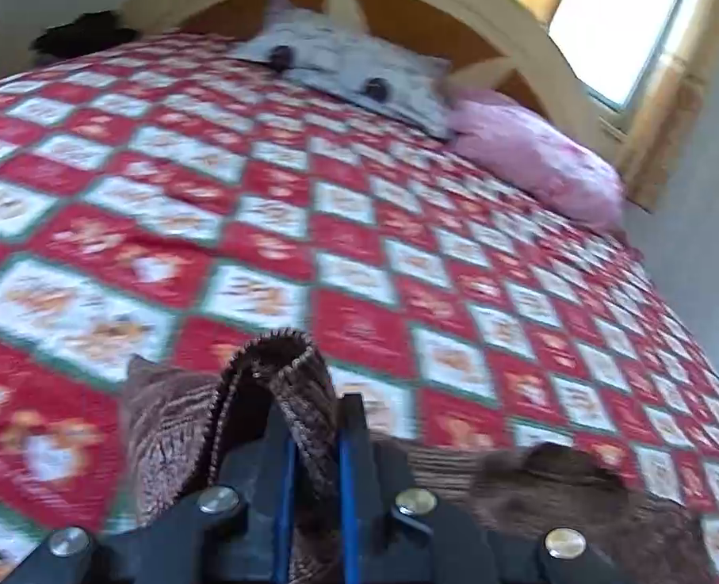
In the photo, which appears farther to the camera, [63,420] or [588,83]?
[588,83]

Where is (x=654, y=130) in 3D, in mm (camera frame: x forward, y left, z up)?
(1558, -1159, 613)

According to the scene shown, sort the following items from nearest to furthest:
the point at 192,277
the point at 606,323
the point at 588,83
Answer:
1. the point at 192,277
2. the point at 606,323
3. the point at 588,83

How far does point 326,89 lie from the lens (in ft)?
4.021

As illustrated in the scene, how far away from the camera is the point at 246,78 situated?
1.050 m

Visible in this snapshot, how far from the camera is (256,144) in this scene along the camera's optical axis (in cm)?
72.2

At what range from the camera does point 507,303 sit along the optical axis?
643 millimetres

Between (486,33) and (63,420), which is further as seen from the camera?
(486,33)

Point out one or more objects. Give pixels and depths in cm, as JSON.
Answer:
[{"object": "cuff", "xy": [277, 379], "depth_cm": 11.7}]

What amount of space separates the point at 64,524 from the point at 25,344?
0.128 metres

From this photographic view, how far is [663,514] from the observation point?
377mm

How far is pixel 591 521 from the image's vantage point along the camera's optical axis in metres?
0.354

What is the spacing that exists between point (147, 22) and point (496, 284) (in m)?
1.444

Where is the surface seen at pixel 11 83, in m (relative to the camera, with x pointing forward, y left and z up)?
(0.557, 0.532, 0.325)

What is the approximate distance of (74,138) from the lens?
499mm

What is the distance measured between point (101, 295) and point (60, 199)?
0.475ft

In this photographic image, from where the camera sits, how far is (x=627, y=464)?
454mm

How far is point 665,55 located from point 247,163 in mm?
1728
